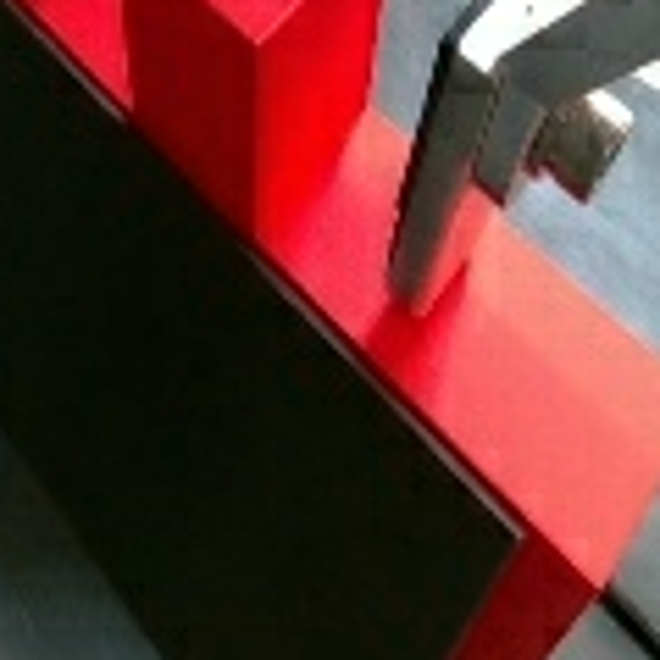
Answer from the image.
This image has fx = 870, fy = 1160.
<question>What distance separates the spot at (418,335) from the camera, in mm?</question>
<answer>137 millimeters</answer>
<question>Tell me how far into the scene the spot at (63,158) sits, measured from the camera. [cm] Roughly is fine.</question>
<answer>15 centimeters</answer>
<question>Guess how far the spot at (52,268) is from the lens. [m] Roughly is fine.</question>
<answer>0.15 meters</answer>
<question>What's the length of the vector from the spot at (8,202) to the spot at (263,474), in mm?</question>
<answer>62 millimeters</answer>
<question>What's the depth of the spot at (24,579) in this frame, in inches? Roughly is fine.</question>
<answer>5 inches</answer>
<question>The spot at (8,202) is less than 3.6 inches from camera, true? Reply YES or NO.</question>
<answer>NO</answer>
